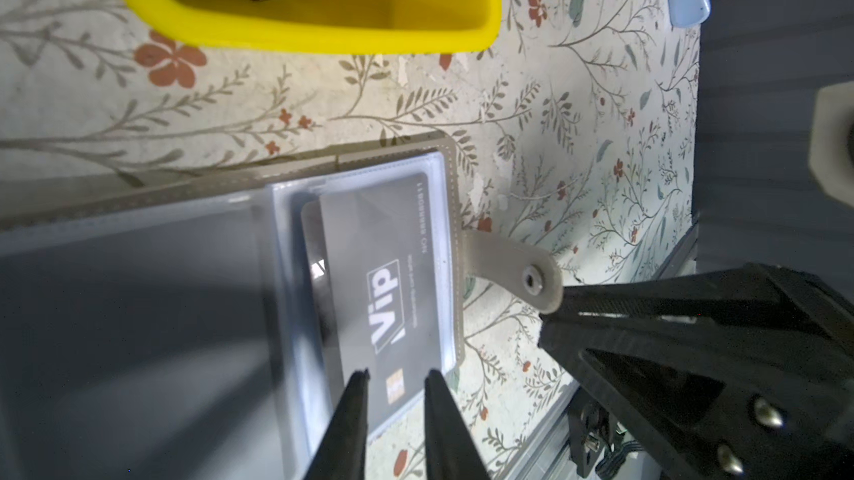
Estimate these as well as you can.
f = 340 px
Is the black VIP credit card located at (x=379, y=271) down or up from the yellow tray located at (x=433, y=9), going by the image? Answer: Down
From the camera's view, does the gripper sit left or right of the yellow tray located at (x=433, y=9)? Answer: Left
